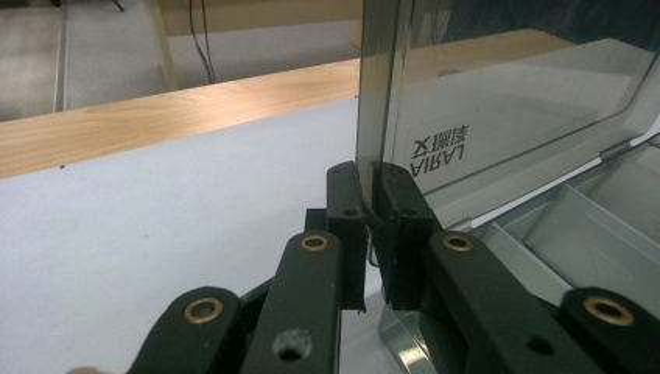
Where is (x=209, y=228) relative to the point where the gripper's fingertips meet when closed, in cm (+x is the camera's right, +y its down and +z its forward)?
(-7.0, 1.8, 5.6)

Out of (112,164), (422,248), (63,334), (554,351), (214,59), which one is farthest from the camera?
(214,59)

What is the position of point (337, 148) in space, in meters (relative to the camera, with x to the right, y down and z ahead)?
(0.005, -0.025, 0.221)

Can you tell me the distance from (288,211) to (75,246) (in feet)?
0.325

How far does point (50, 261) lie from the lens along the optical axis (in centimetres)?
14.7

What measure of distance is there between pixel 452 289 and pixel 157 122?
0.870ft

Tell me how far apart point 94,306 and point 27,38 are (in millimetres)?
2543

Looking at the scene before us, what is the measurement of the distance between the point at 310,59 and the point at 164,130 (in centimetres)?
179.1

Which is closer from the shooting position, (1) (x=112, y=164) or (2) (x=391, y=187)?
(2) (x=391, y=187)

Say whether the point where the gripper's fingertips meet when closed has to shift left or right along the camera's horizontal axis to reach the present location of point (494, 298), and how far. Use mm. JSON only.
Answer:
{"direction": "right", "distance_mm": 18}

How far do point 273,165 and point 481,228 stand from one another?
4.92 inches

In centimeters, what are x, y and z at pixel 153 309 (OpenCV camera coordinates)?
(-7.1, 4.9, 13.6)

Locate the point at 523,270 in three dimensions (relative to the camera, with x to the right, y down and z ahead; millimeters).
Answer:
(61, 26, 105)

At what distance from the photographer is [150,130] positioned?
0.838 ft

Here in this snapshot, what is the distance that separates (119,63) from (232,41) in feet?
2.070

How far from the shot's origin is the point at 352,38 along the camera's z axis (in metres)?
2.112

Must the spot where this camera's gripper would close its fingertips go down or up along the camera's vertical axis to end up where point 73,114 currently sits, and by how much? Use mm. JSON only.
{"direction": "up", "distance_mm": 58}

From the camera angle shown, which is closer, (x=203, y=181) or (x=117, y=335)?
(x=117, y=335)

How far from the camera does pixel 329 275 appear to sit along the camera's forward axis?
6.3 cm

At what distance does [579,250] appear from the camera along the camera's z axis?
0.147 metres

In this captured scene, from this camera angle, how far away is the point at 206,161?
0.202m

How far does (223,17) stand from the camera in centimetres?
125.3

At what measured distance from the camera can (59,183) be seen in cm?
18.0

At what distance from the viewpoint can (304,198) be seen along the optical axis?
187 millimetres

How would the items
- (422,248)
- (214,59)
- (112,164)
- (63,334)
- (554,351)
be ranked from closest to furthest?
(554,351), (422,248), (63,334), (112,164), (214,59)

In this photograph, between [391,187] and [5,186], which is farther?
[5,186]

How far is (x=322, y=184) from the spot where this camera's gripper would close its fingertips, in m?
0.086
